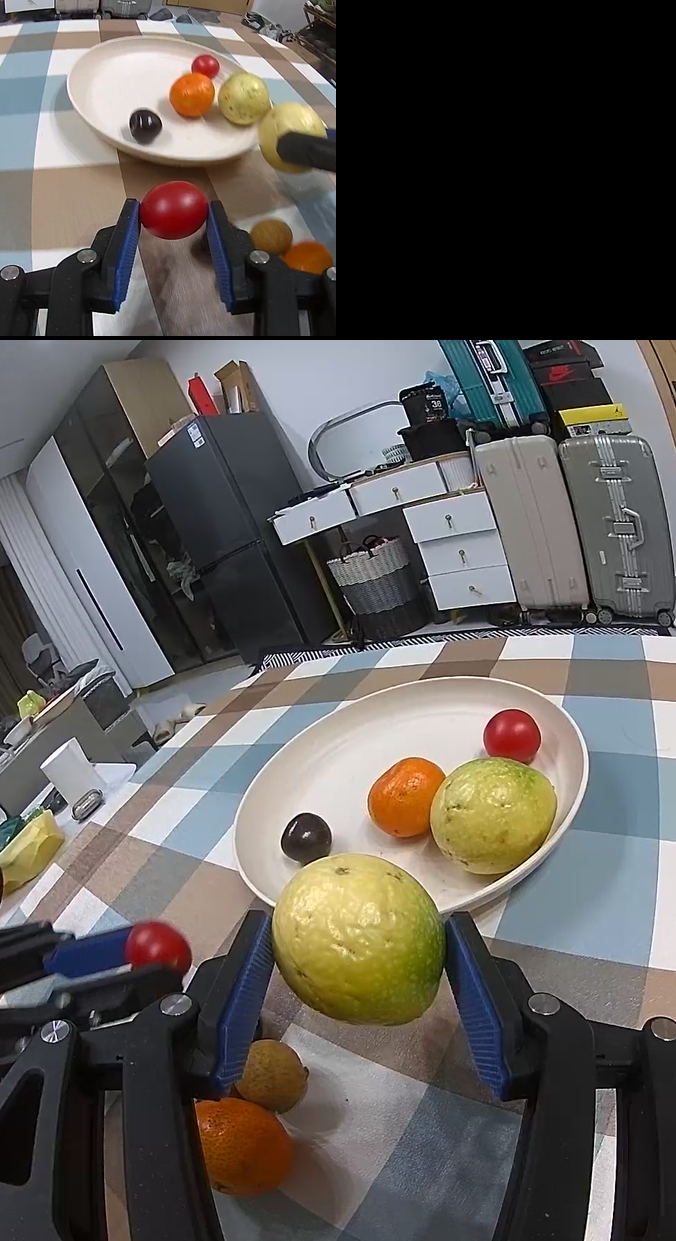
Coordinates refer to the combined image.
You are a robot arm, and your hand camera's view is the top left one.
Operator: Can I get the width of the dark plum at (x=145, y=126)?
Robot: About 26 millimetres.
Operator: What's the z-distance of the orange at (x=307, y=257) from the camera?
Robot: About 120 millimetres.
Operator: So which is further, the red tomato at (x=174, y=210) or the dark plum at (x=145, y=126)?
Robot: The dark plum.
